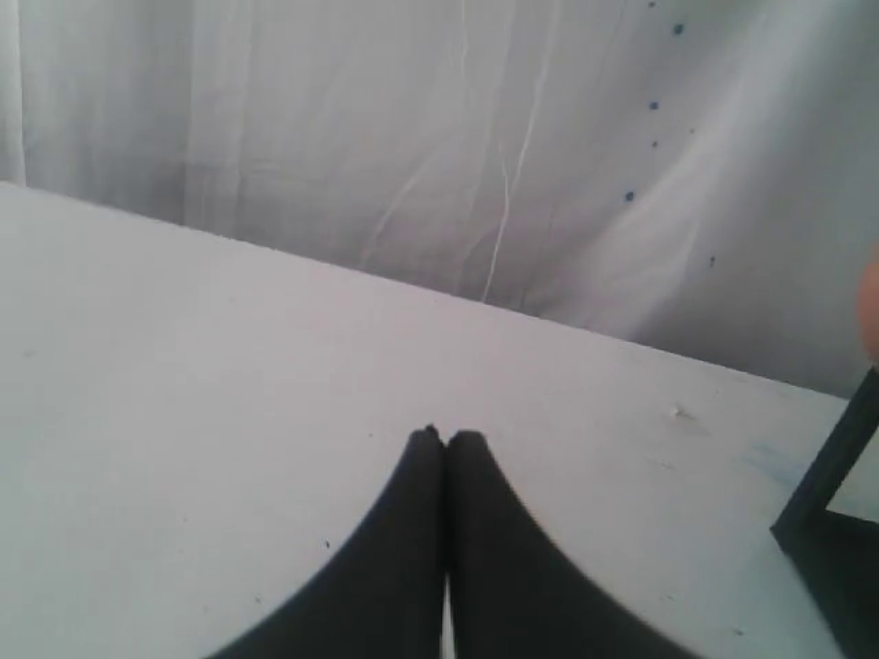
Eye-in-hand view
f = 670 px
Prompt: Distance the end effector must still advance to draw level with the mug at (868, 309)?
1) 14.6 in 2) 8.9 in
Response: 2

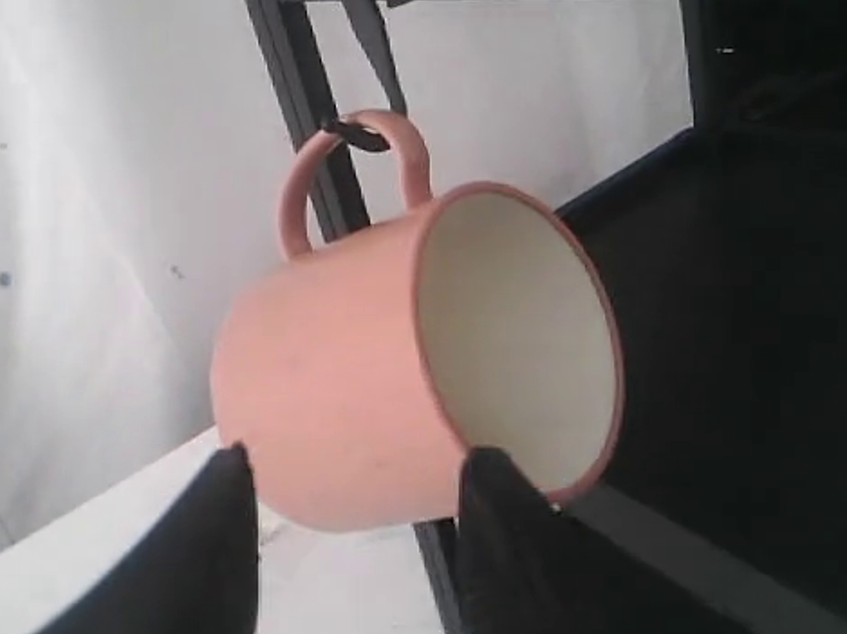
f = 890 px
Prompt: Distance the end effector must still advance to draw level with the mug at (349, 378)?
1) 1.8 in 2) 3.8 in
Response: 2

